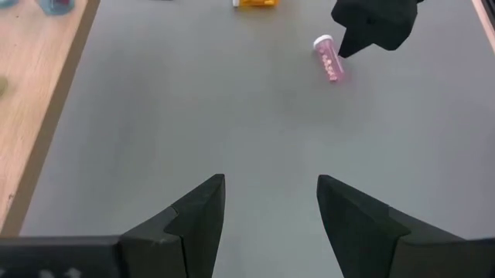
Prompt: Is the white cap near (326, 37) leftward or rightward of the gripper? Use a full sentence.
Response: To grasp the white cap near (326, 37), the jaws have to slide right.

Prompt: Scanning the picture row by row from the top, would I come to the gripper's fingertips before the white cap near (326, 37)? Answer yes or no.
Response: No.

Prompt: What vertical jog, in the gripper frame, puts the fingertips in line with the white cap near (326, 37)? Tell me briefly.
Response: You'd move 7.4 cm up.

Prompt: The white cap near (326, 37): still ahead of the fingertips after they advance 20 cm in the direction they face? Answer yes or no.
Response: Yes.

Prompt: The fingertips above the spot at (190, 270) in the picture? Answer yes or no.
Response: Yes.

